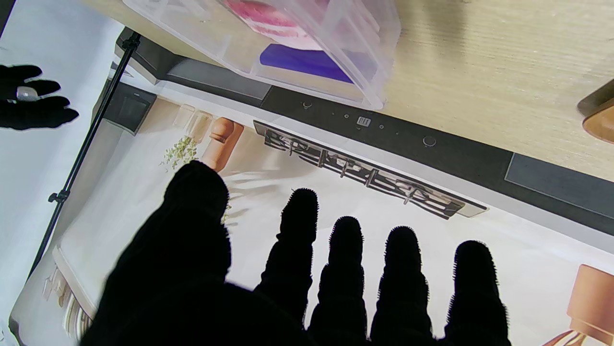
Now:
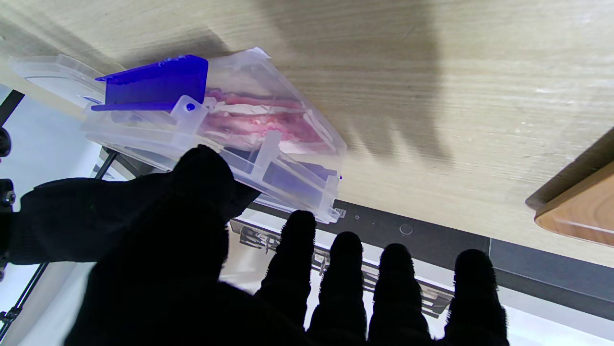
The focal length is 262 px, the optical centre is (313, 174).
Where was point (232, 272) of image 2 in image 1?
[258, 170]
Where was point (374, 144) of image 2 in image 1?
[434, 26]
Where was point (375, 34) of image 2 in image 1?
out of view
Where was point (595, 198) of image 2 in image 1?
out of view
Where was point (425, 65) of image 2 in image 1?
out of view
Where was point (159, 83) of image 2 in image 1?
out of view
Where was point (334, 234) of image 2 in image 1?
[355, 142]
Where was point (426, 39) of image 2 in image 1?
out of view
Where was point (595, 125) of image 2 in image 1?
out of view
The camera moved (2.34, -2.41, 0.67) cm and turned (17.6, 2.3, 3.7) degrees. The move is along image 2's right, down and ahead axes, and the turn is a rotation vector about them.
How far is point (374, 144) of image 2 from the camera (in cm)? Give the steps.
Same point in image 1: (434, 26)
Lens distortion: small
Corrected for the turn = (434, 26) rotated by (-17.6, -2.3, -3.7) degrees = (403, 114)
Parallax in y = 114 - 144 = -30 px
Pixels from centre = 114 - 174 = -60 px
Depth = (focal length × move down - pixels from centre × move ahead) / parallax = (262 × (-2.41) - (-60) × 0.67) / (-30) = (-631.42 - (-40.2)) / (-30) = -591.22 / (-30) = 19.7 cm
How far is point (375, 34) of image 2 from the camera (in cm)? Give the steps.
Same point in image 1: out of view, so can't triangulate
Estimated depth ≈ 10.1 cm
